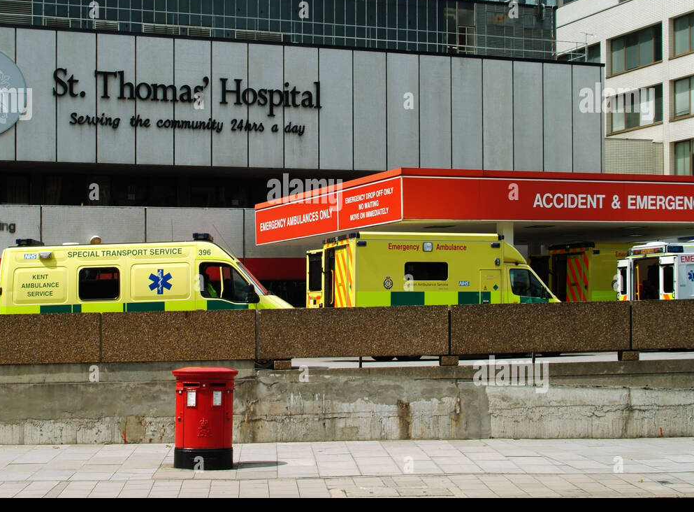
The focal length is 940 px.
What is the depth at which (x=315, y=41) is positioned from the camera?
1375 inches

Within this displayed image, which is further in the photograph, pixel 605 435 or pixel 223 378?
pixel 605 435

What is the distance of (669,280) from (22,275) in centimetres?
1541

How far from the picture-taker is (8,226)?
2859cm

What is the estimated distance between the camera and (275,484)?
10022mm

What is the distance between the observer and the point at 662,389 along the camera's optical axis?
1352 centimetres

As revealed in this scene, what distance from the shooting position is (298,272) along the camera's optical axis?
1247 inches

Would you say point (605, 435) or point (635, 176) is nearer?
point (605, 435)

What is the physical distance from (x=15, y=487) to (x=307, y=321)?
4.53 m

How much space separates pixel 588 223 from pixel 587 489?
17.0 metres

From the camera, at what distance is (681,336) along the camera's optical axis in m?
14.0

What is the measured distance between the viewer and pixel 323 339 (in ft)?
42.4

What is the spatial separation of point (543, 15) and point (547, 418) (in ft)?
92.1

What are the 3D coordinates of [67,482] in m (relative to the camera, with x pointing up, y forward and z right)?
(-2.41, 10.00, -2.98)

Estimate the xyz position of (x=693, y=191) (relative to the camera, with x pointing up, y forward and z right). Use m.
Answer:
(1.85, 27.16, 9.84)

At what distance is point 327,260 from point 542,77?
17.1 m

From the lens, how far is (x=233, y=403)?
1194 centimetres

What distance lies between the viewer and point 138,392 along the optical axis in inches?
489

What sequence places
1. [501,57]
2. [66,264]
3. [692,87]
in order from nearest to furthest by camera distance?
1. [66,264]
2. [501,57]
3. [692,87]

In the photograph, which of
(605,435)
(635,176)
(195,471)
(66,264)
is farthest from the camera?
(635,176)

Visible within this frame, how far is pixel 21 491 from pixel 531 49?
31.7 metres

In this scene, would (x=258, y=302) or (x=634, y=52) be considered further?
(x=634, y=52)

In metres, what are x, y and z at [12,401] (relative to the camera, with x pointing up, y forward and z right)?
(-1.90, 12.18, -4.37)
